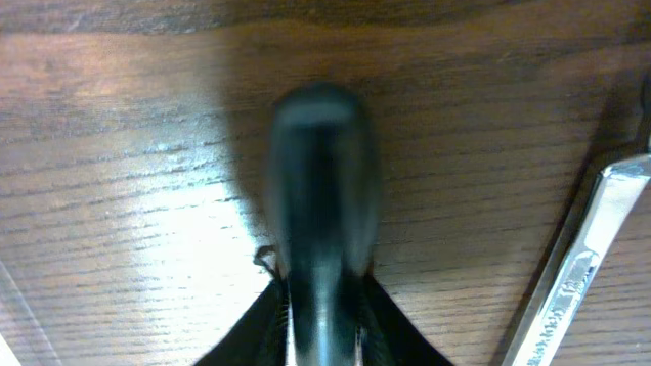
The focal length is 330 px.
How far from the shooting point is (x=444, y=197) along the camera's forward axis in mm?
84

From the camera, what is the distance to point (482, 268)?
9.4 cm

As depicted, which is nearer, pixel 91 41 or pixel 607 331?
pixel 91 41

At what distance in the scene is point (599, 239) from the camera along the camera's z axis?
8.4 centimetres

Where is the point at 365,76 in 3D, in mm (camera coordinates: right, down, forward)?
(9, -23, 71)

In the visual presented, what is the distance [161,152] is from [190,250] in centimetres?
2.9

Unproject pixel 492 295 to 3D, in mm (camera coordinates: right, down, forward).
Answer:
(49, 33, 98)

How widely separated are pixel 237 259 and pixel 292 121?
44 mm

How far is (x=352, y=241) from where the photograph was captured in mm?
81

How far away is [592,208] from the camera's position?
0.081 meters

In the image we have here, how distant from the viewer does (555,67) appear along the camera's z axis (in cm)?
7.0

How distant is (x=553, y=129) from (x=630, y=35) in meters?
0.022

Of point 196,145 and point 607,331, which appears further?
point 607,331

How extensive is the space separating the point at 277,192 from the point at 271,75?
0.089 feet

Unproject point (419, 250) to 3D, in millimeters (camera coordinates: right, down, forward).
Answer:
(26, 19, 91)

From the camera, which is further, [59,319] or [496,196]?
[59,319]

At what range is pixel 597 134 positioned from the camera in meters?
0.076

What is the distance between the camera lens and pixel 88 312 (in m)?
0.103

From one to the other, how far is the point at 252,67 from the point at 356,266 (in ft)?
0.175

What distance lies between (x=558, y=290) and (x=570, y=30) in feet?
0.226

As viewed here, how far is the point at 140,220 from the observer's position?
0.088 meters
